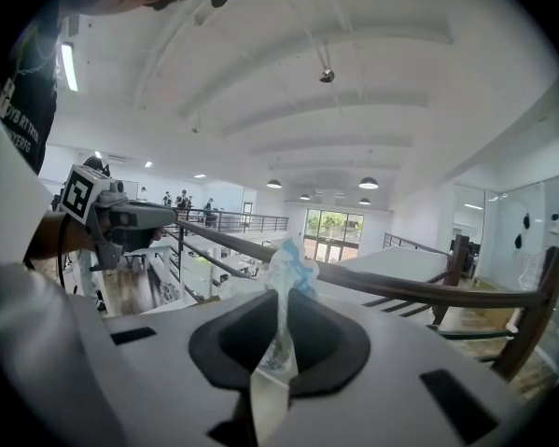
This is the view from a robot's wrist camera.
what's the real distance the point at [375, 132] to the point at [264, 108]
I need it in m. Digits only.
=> 3.13
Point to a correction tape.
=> not in frame
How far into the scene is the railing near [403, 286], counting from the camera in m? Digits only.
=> 0.41
